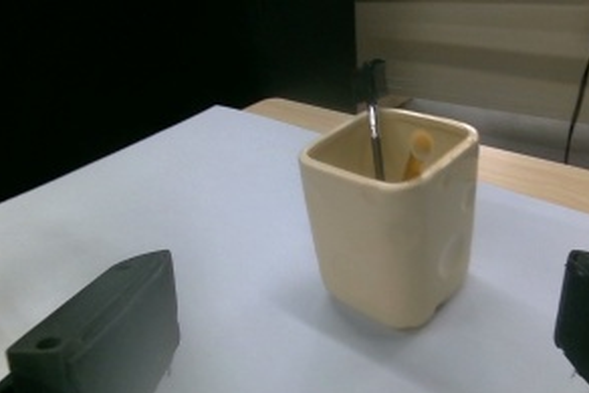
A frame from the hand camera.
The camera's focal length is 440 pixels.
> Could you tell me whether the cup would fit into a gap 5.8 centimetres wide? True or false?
False
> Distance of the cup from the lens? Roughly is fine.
It's about 22 centimetres away.
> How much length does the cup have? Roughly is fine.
14 centimetres.
